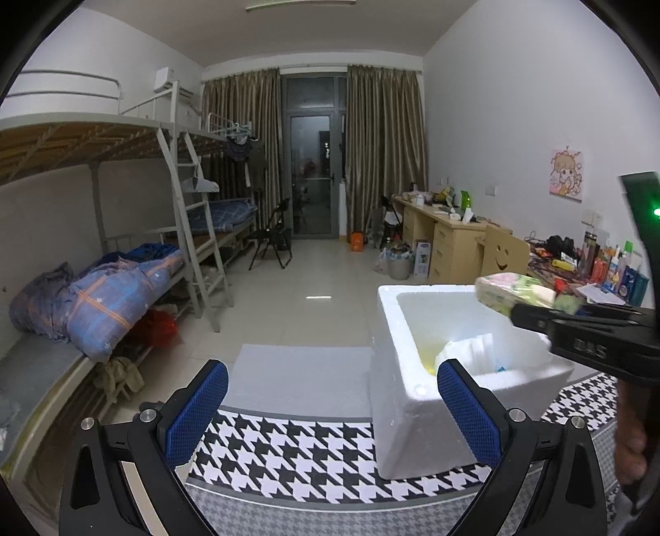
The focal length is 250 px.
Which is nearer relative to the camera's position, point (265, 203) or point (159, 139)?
point (159, 139)

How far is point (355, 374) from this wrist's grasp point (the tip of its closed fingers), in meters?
0.275

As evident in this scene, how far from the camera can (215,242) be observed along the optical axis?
1800 millimetres

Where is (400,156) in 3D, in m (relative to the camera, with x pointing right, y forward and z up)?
(0.980, 3.209, 1.882)

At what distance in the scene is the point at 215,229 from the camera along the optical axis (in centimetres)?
261.4

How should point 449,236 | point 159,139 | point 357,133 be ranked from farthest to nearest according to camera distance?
point 357,133
point 449,236
point 159,139

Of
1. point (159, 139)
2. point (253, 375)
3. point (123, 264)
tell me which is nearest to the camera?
point (253, 375)

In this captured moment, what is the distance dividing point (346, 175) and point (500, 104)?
92.48 inches

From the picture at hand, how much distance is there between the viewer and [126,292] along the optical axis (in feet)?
2.796

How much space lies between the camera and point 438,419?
0.515 ft

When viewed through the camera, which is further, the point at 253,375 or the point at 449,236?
the point at 449,236

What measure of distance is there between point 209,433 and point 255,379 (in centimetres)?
12.1

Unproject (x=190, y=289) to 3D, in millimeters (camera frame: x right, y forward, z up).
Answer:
(-1087, 1745, -18)

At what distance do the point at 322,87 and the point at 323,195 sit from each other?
1.741 metres

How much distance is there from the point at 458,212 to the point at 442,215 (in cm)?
13.7

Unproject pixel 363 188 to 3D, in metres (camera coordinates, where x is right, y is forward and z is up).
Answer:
(0.447, 3.391, 1.395)

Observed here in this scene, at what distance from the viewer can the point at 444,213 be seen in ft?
6.588

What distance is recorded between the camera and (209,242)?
171.4 centimetres

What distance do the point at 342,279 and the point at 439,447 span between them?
2.364 metres

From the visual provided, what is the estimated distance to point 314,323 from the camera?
1853 mm

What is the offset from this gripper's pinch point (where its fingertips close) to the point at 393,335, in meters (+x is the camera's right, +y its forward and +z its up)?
(0.053, 0.082, -0.007)

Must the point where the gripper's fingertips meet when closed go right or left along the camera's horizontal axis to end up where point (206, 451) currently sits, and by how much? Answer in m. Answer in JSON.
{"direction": "left", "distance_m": 0.157}

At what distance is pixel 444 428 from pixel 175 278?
1757 mm

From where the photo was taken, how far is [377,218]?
3.203 metres

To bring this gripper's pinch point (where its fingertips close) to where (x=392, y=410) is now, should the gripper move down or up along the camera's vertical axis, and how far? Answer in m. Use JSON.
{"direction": "down", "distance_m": 0.068}

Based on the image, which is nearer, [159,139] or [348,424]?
[348,424]

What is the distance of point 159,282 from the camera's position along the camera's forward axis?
1.243m
